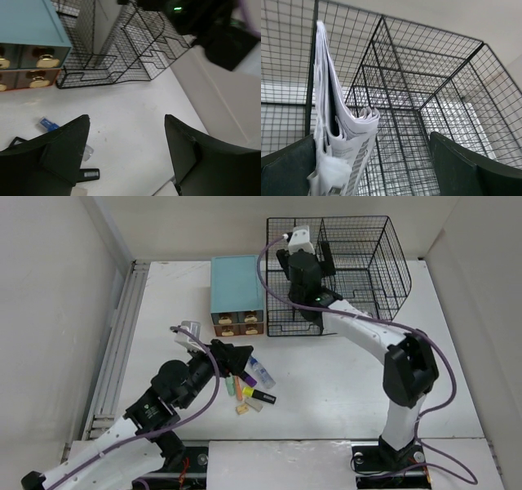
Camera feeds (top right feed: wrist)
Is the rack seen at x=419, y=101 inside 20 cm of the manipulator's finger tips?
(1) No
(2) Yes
(1)
